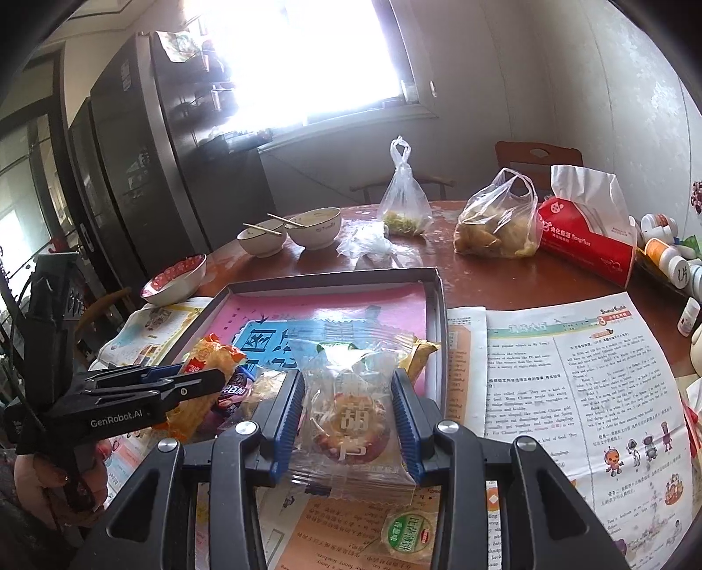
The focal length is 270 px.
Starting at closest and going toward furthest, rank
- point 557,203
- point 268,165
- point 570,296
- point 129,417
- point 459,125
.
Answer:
point 129,417 → point 570,296 → point 557,203 → point 459,125 → point 268,165

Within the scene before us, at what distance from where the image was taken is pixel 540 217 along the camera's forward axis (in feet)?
1.030

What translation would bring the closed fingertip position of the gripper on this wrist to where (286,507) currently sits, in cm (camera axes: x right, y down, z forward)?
(-4.7, 11.2, 2.5)

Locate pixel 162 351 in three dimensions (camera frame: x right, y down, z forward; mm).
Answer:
(-290, 70, 344)

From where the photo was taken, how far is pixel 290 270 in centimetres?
47.2

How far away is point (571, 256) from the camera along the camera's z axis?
0.291 meters

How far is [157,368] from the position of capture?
0.180 meters

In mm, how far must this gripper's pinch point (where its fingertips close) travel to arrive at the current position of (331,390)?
23

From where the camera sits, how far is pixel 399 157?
0.414 meters

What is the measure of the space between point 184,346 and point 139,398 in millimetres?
212

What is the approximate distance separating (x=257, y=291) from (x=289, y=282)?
57mm

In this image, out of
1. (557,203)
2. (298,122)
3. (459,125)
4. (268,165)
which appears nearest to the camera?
(557,203)

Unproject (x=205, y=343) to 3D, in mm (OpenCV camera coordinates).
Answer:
(-121, 31, 204)

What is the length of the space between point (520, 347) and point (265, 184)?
55.40 inches

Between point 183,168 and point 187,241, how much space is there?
28.9cm

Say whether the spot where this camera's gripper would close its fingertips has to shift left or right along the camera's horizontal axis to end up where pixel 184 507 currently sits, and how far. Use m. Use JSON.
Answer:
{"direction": "left", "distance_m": 0.048}

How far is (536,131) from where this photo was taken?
825 millimetres

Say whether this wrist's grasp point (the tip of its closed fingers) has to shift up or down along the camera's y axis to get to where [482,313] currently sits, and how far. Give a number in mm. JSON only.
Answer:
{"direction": "up", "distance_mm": 29}

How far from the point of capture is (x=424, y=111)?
0.950 metres

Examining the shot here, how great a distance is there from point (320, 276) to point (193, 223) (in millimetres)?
814

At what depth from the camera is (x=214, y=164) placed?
920 millimetres

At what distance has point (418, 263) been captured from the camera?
32.0cm

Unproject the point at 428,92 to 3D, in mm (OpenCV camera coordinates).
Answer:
(358, -962, 884)

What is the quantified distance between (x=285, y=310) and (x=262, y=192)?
1161mm

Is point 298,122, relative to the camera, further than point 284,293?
Yes
